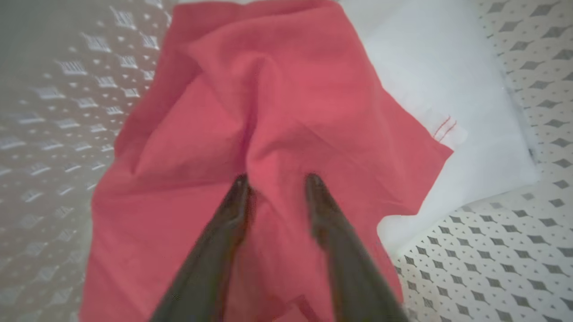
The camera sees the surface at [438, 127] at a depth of 149 millimeters.
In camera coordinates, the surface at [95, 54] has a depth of 74 millimeters.
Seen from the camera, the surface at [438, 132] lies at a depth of 148 millimeters.
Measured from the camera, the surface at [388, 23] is 131 millimeters away.
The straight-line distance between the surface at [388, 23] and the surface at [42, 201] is 202 millimeters.
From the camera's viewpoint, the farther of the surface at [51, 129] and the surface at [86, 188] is the surface at [86, 188].
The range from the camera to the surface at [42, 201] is 91 millimeters.
